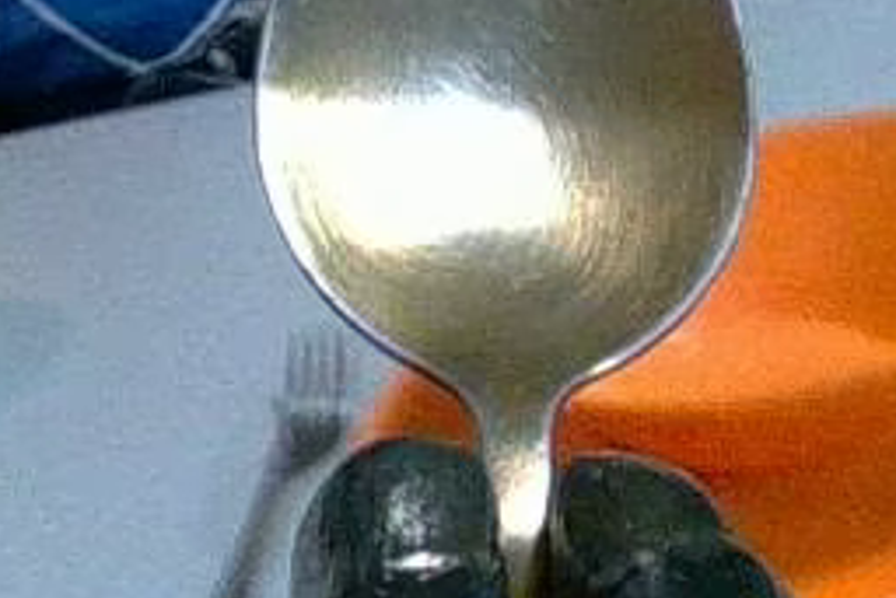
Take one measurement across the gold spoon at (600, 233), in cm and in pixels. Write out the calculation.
Physical size ≈ 3.5 cm
Edge pixels: (375, 338), (746, 166)
Size in the image = √((746 − 375)² + (338 − 166)²) = 409 px
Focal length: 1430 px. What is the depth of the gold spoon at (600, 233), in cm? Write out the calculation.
Depth = focal length × physical size / size in the image = 1430 × 3.5 / 409 = 12.2 cm
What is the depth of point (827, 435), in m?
0.333
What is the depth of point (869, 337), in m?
0.414
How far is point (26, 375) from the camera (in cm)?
56.8
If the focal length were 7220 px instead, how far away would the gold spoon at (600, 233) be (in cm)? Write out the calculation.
Depth = focal length × physical size / size in the image = 7220 × 3.5 / 409 = 61.8 cm
